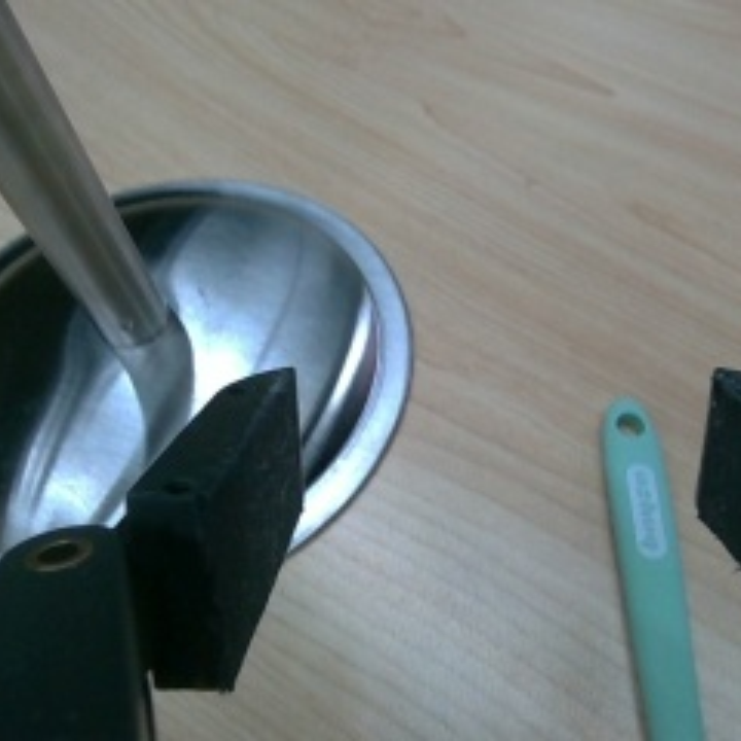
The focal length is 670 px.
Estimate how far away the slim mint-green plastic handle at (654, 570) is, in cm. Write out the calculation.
Actual size ≈ 1.5 cm
Opposite edges: (617, 576), (681, 566)
Size in pixels = √((681 - 617)² + (576 - 566)²) = 65 px
Distance = focal length · actual size / size in pixels = 670 · 1.5 / 65 = 15.5 cm
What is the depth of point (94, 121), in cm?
25.9
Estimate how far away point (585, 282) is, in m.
0.214
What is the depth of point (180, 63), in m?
0.279
